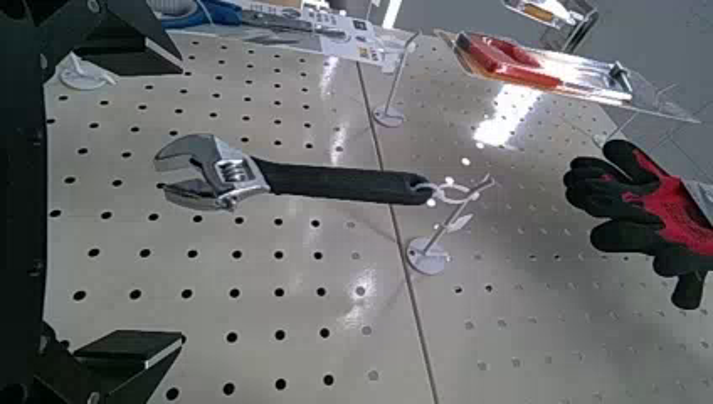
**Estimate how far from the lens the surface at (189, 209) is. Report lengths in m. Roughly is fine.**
about 0.27 meters

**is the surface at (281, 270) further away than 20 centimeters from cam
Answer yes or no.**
yes

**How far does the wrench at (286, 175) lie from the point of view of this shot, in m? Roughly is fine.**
about 0.19 meters

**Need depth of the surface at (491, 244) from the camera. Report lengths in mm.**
about 327 millimeters

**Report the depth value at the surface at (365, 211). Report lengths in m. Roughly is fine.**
about 0.31 meters

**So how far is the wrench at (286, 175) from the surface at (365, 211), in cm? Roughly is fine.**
about 13 centimeters

